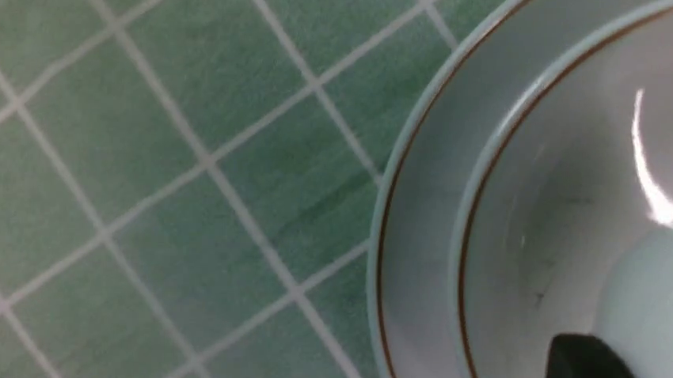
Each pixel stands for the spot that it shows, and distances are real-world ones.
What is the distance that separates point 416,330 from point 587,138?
0.069 meters

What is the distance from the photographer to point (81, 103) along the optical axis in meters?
0.221

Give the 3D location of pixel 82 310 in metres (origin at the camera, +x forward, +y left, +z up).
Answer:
(0.225, 0.079, -0.038)

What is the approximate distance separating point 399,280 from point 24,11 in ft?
0.454

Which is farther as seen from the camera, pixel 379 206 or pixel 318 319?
pixel 318 319

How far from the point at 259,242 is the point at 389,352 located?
0.051 metres

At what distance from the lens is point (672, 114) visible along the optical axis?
183mm

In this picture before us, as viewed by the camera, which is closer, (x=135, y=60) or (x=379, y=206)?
(x=379, y=206)

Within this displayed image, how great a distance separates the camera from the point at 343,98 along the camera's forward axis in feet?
0.688

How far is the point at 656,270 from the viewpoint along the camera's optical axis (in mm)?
187

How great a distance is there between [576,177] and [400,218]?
0.047 meters

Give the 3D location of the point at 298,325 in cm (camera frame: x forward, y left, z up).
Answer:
(21.6, 1.1, -4.1)

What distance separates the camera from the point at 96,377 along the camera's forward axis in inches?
8.88

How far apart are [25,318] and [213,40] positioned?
0.344 feet

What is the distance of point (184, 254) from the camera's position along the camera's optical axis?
0.719ft

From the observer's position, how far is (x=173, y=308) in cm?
22.1

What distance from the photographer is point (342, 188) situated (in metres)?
0.211

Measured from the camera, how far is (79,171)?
222 millimetres

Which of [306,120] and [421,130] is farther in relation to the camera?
[306,120]

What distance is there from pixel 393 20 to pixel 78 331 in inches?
5.32

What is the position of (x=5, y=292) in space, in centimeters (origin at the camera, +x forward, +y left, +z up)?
(22.8, 10.4, -3.3)
